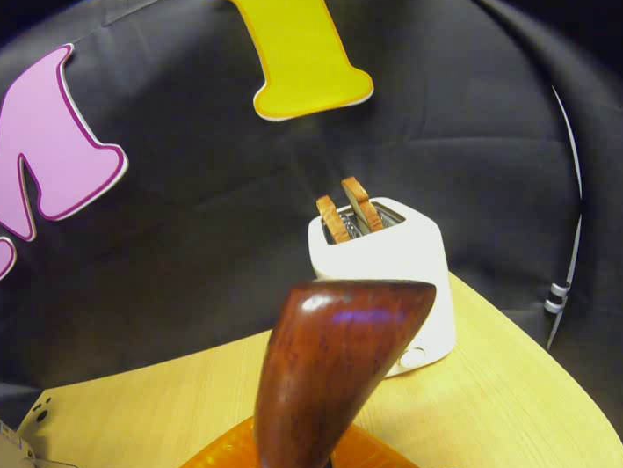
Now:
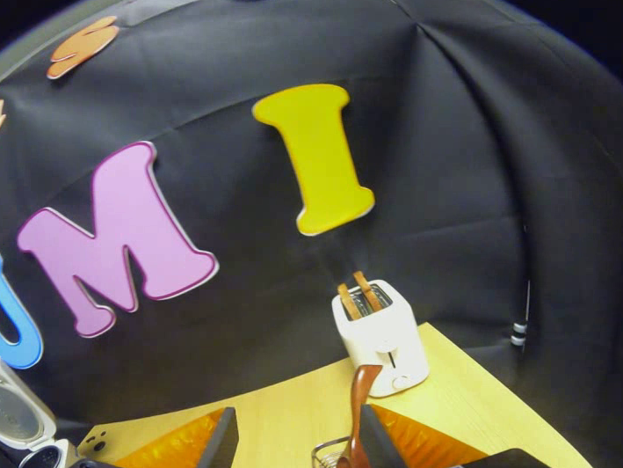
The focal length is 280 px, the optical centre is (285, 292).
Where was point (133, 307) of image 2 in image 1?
[30, 234]
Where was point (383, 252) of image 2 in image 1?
[387, 161]
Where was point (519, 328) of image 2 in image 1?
[559, 291]
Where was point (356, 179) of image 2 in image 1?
[345, 59]
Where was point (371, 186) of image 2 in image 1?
[368, 70]
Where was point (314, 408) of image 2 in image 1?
hidden
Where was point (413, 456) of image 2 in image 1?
on the gripper
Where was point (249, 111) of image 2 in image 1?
out of view
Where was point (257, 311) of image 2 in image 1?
[194, 238]
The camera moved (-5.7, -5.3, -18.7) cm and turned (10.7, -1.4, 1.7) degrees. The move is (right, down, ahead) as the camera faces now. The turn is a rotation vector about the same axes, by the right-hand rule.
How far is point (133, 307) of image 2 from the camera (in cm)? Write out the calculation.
In image 1: (30, 234)
Lens distortion: too large to triangulate
Estimated depth ≈ 48.2 cm
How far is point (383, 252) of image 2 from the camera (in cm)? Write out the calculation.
In image 1: (387, 161)
Lens distortion: too large to triangulate
Estimated depth ≈ 54.4 cm
